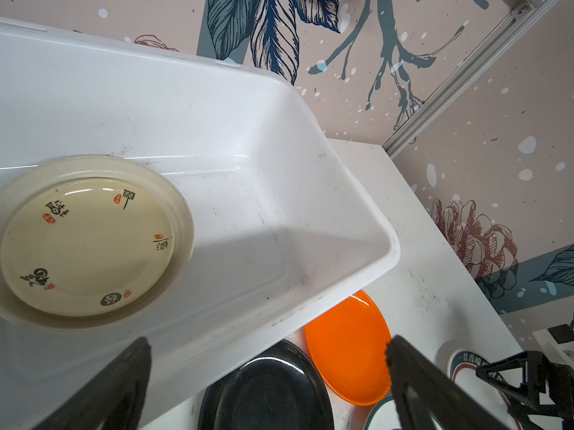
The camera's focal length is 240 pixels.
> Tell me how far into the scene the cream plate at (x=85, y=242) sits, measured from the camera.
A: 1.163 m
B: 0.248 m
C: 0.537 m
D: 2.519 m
B
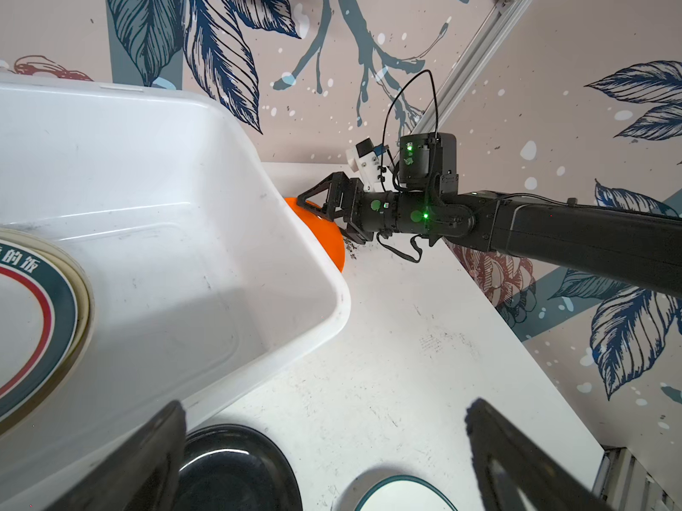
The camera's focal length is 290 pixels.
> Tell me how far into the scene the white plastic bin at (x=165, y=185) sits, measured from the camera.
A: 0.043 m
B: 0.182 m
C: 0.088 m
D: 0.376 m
D
